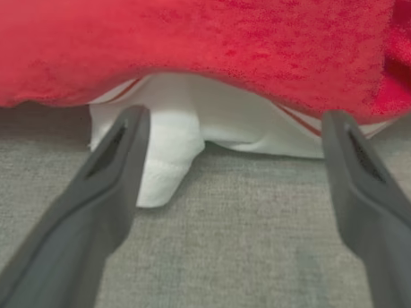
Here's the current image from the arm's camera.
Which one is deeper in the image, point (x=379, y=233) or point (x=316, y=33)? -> point (x=316, y=33)
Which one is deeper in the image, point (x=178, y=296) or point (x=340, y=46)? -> point (x=178, y=296)
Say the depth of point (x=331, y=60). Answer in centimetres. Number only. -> 14.1
